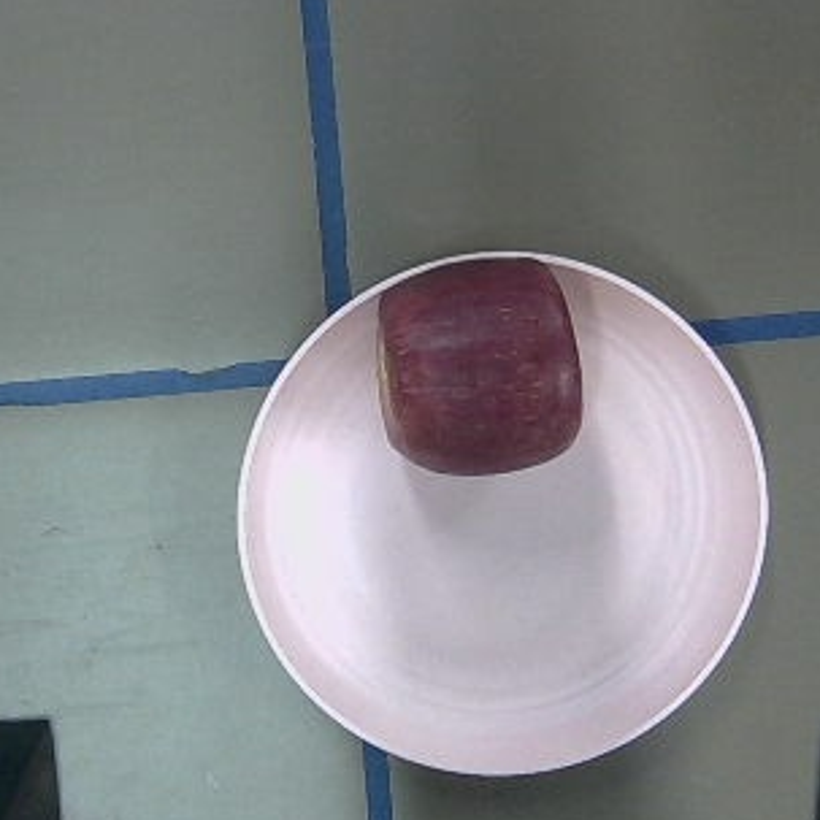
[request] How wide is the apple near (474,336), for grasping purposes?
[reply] 6.6 cm
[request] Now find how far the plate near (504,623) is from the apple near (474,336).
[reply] 14.1 cm
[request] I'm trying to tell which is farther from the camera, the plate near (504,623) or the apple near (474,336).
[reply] the plate
